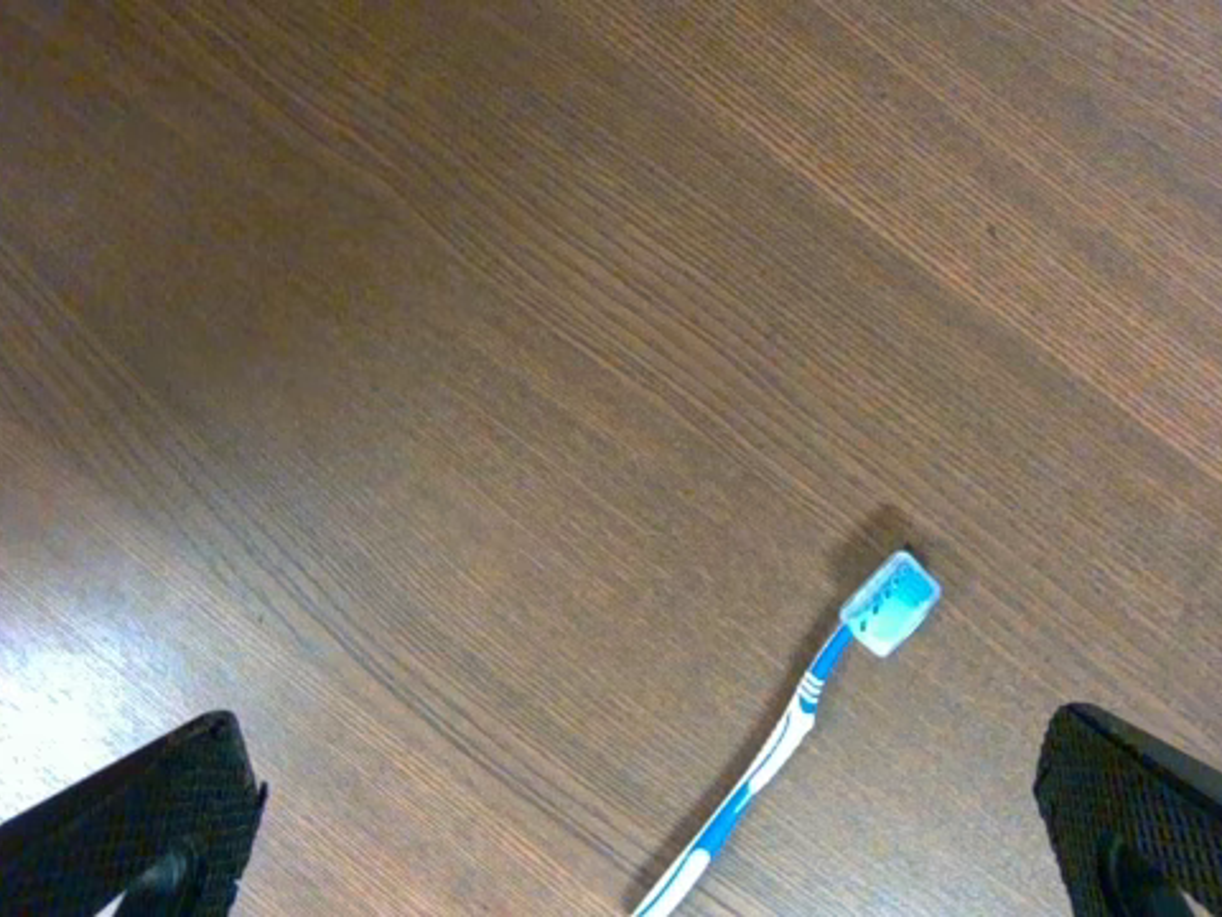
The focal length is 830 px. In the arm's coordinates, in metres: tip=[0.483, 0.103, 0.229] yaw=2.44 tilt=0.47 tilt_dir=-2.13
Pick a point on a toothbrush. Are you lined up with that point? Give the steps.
Toothbrush: at (884, 612)
Going straight down, the gripper lands at: (696, 552)
Gap right in the image ≈ 0.073 m
Gap up in the image ≈ -0.021 m
Image right, in the arm's axes = (cos(yaw), sin(yaw)) = (cos(2.44), sin(2.44)) = (-0.764, 0.645)
Image up, in the arm's axes = (-sin(yaw), cos(yaw)) = (-0.645, -0.764)
Move = gap right × image right + gap up × image up = 0.073 × (-0.764, 0.645) + (-0.021) × (-0.645, -0.764) = (-0.042, 0.063) m
Target = tip + move = (0.483, 0.103) + (-0.042, 0.063) = (0.441, 0.166) m
Distance to move = √((-0.042)² + 0.063²) = 0.076 m
Lined up (within 0.02 m)? 0.076 ≥ 0.02, so no
